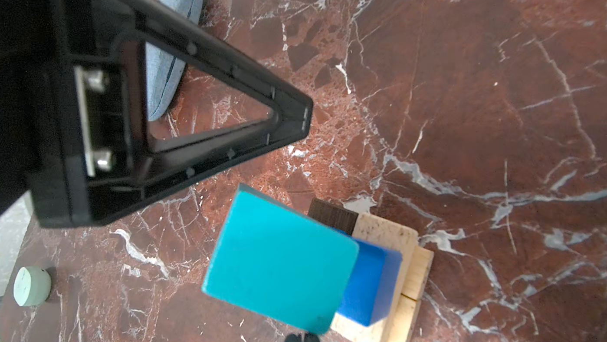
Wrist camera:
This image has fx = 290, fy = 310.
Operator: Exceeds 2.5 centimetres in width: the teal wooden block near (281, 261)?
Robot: yes
